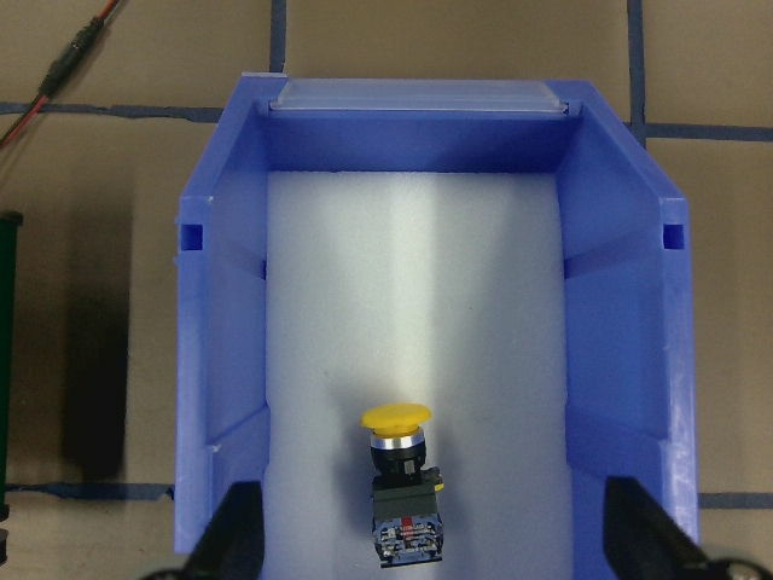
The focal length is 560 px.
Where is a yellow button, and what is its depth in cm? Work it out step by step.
Location: (399, 419)
Endpoints: (361, 420), (423, 420)
Size in the image = 423 − 361 = 62 px
True size ≈ 3.3 cm
Distance from the camera = focal length × true size / size in the image = 560 × 3.3 / 62 = 29.8 cm
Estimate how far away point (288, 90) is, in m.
0.306
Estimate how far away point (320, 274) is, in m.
0.329
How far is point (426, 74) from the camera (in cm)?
37.2
